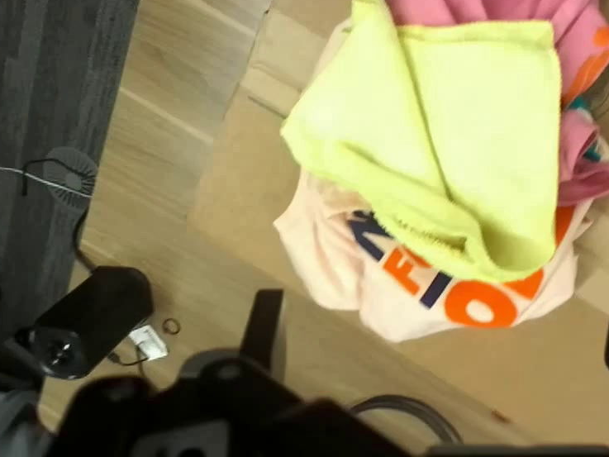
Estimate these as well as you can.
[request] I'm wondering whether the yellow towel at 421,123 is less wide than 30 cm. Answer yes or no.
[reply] Yes.
